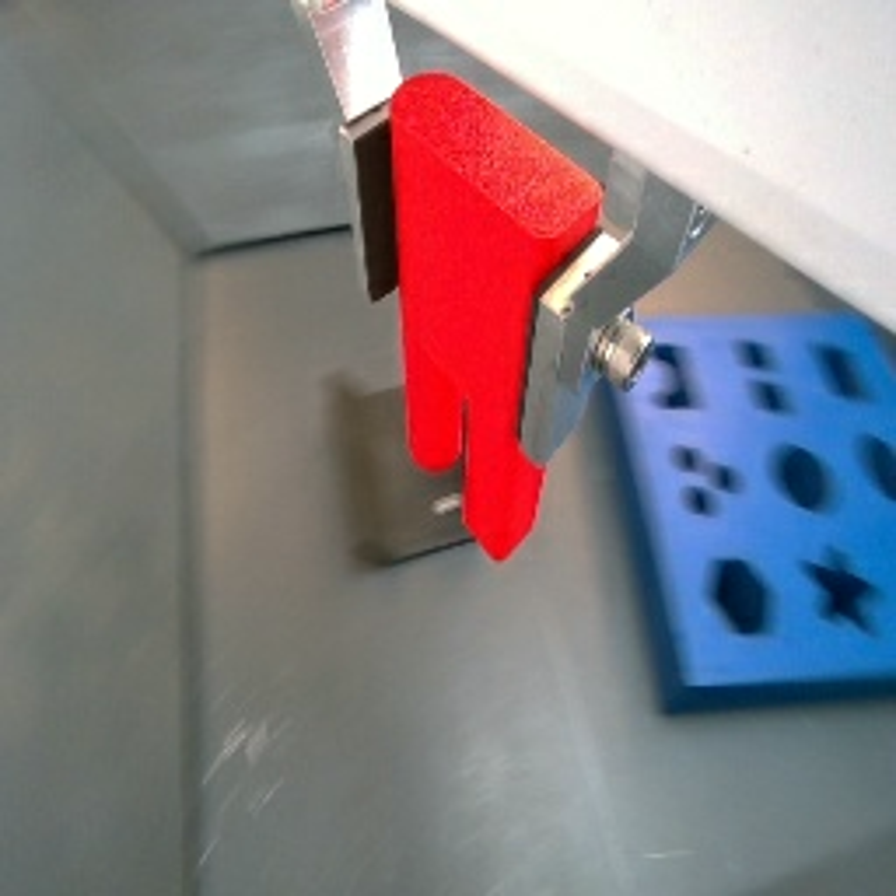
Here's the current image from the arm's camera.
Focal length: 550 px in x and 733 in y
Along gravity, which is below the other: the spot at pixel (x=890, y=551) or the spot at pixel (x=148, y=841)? The spot at pixel (x=148, y=841)
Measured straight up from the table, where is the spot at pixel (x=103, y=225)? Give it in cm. 6.4 cm
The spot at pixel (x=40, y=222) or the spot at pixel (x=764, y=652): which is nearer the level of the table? The spot at pixel (x=764, y=652)
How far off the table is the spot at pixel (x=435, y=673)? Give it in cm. 0.0 cm
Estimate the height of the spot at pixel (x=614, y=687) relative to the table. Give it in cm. 0.0 cm
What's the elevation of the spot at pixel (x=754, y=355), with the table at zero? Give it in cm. 4.0 cm
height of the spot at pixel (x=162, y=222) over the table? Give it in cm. 2.5 cm
